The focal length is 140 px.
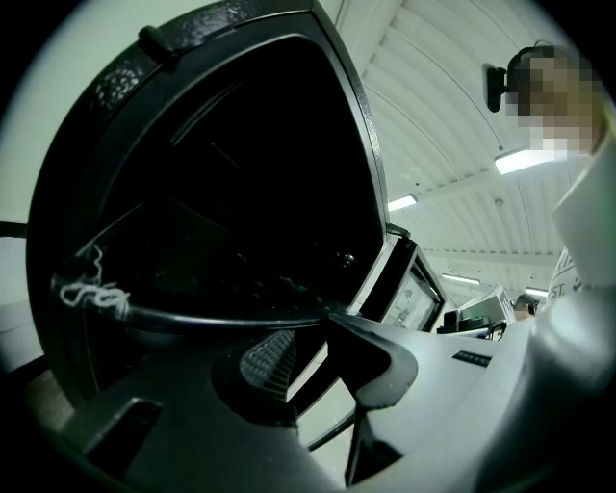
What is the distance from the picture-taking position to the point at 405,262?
242mm

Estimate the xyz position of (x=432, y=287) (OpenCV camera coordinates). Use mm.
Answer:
(339, 113, 319)

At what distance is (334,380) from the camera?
0.694 ft

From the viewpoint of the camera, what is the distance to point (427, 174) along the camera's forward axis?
1.630 m

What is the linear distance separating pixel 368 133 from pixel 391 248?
0.234m

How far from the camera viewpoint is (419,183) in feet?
6.140

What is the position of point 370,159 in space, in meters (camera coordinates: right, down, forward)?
(0.059, -0.083, 0.121)

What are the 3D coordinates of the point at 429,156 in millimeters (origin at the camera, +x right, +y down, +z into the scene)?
(1565, -1164, 1372)

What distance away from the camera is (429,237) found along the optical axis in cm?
280.8

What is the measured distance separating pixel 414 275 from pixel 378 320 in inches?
6.07

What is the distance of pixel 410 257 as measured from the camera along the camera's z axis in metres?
0.239

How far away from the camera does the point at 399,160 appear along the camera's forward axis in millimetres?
1752

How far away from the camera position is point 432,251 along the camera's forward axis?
3.191m

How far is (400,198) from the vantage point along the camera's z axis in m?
1.984

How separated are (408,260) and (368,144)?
0.723 feet
